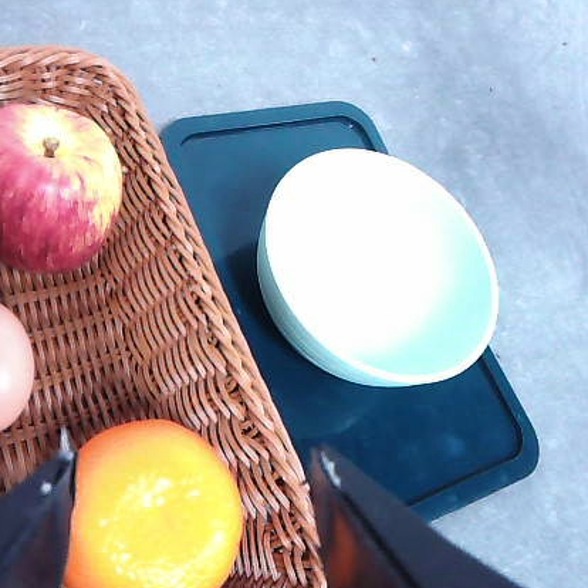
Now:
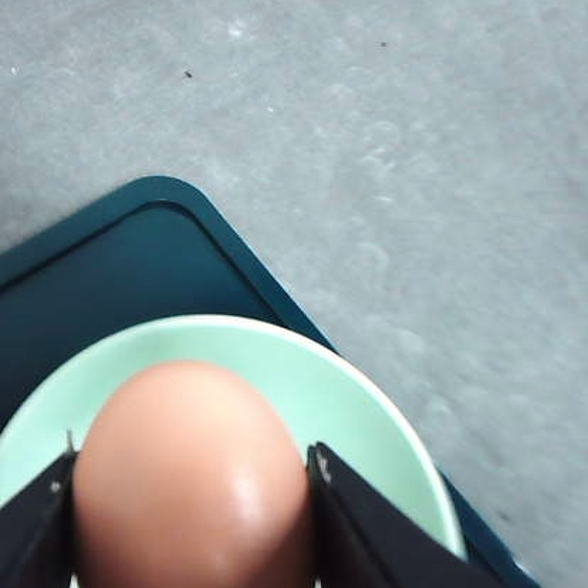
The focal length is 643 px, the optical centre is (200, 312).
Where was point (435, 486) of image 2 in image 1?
[494, 276]
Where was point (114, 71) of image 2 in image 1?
[331, 39]
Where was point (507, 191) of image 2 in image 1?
[543, 194]
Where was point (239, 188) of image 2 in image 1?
[391, 130]
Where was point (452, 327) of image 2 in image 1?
[495, 250]
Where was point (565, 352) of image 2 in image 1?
[554, 289]
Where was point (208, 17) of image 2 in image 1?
[391, 30]
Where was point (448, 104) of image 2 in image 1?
[520, 134]
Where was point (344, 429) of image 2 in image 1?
[446, 247]
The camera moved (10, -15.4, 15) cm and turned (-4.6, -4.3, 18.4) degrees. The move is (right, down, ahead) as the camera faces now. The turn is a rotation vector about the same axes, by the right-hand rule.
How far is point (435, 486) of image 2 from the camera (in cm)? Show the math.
In image 1: (494, 276)
Lens distortion: small
Without the rotation = (494, 276) rotated by (4.6, 4.3, -18.4) degrees = (522, 118)
Parallax in y = 118 - 486 = -368 px
Pixels from centre = 118 - 312 = -194 px
Depth = (focal length * move down - pixels from centre * move ahead) / parallax = (643 * (-15.4) - (-194) * 15) / (-368) = (-9902.2 - (-2910)) / (-368) = -6992.2 / (-368) = 19.0 cm
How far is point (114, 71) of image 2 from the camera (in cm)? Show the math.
In image 1: (331, 39)
Lens distortion: small
Without the rotation = (331, 39) rotated by (4.6, 4.3, -18.4) degrees = (280, -65)
Parallax in x = 280 - 114 = 166 px
Pixels from centre = 280 - 200 = 80 px
Depth = (focal length * move right - pixels from centre * move ahead) / parallax = (643 * 10 - 80 * 15) / 166 = (6430 - 1200) / 166 = 5230 / 166 = 31.5 cm
